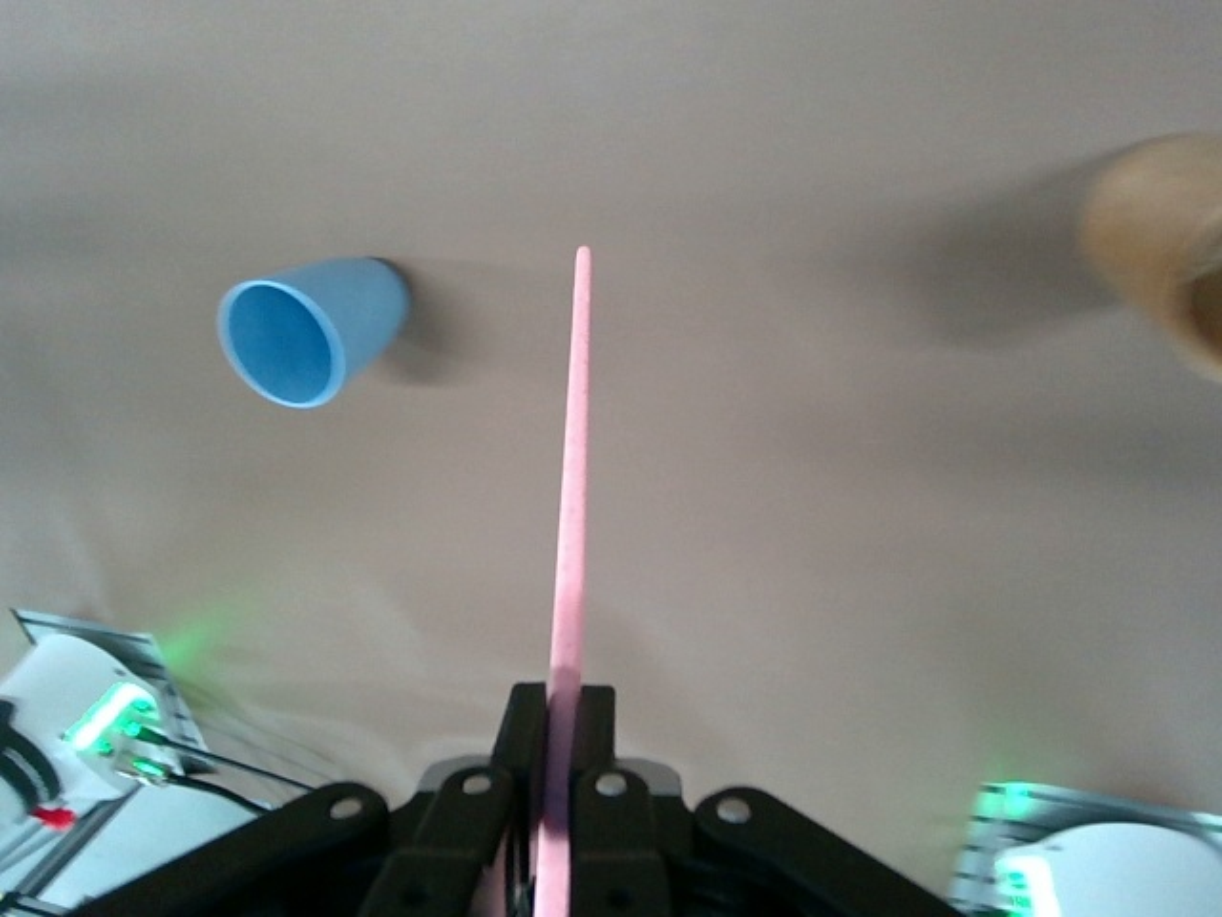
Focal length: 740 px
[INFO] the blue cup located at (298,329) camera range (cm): 48.9
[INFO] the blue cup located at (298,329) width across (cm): 7.8
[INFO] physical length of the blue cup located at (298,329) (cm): 11.9
